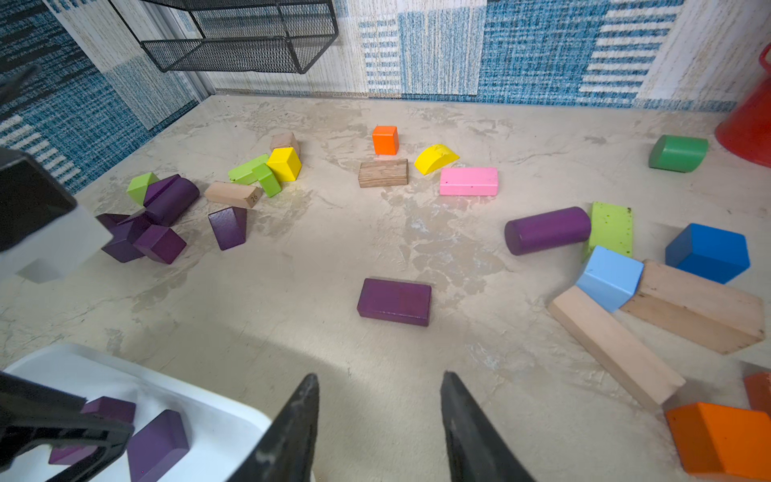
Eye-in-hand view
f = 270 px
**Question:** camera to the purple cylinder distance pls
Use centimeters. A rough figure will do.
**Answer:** 23 centimetres

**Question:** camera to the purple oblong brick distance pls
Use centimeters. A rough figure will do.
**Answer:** 23 centimetres

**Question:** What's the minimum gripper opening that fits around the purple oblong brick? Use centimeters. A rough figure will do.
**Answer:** 3 centimetres

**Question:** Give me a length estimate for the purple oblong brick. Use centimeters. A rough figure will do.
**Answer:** 6 centimetres

